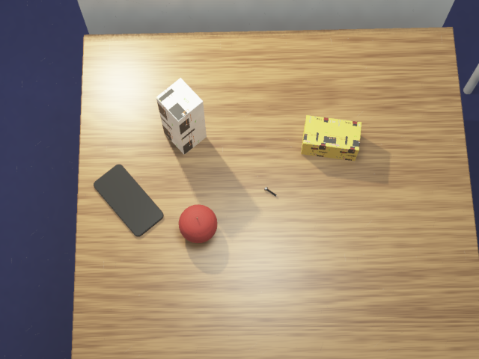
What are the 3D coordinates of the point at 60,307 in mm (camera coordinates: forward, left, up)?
(2531, 532, -383)

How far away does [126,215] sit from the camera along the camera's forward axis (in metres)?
1.828

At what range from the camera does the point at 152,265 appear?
1801 mm

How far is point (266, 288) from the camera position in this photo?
5.861 feet

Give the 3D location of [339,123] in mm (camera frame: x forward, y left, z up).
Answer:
(1829, -215, 120)

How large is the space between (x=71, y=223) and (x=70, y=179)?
0.471ft

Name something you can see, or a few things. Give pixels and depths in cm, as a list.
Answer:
- box [182, 116]: 169.5 cm

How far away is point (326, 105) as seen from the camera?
6.290 feet

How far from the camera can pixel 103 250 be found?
181.2 cm

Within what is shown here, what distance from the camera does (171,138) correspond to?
1.868m

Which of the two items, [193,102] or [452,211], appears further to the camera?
[452,211]

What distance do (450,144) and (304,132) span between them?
1.088 feet

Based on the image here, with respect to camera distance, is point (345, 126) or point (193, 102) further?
point (345, 126)

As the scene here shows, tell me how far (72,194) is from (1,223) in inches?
9.09

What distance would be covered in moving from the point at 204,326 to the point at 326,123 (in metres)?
0.503

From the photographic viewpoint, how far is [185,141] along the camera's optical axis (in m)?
1.819

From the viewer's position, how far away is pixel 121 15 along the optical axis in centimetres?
202.9
